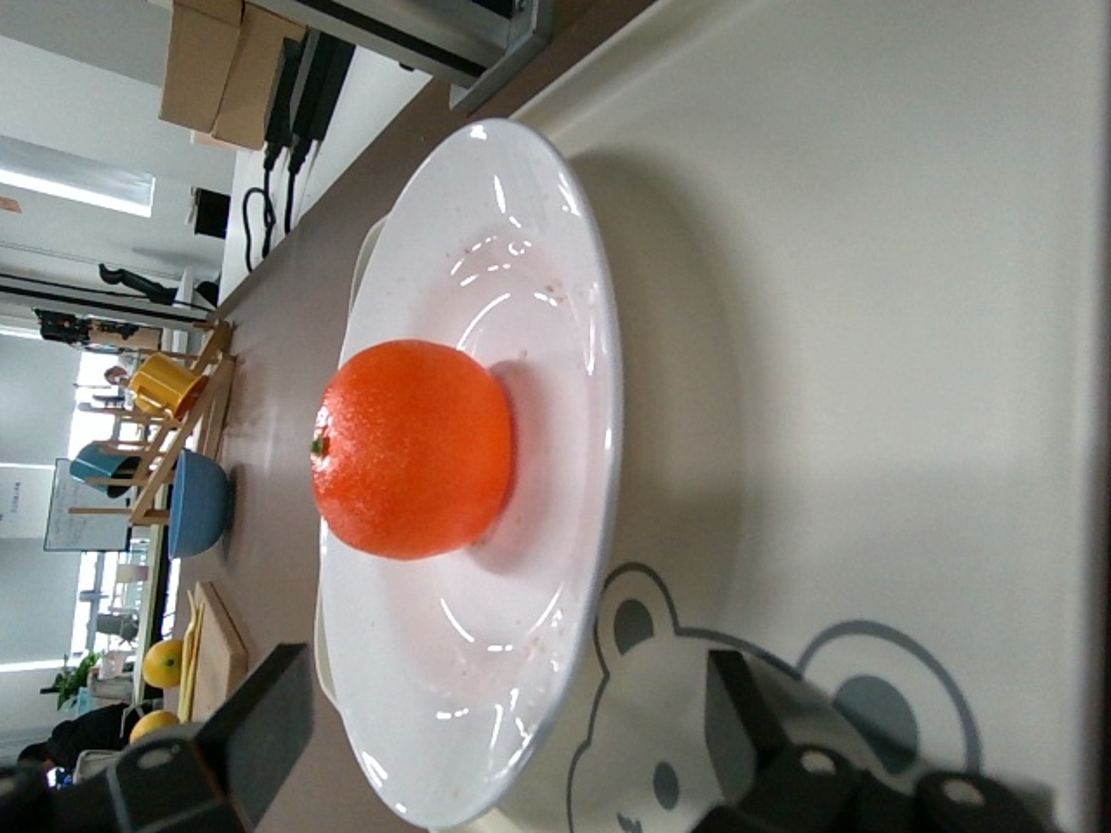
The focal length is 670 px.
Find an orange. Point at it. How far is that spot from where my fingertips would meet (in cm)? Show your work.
Where the fingertips would meet: at (515, 664), depth ≈ 16.4 cm
Orange: at (415, 448), depth ≈ 19.7 cm
Forward = object depth − fingertip depth = 19.7 − 16.4 = 3.3 cm
Right of the fingertips ≈ -3.1 cm
Down from the fingertips ≈ -5.1 cm
Distance = √(forward² + right² + down²) = √(3.3² + (-3.1)² + (-5.1)²) = 6.8 cm
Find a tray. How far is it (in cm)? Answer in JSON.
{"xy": [870, 347], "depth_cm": 12.4}
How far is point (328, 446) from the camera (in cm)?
20.7
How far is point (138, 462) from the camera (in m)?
0.987
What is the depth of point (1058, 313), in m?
0.097
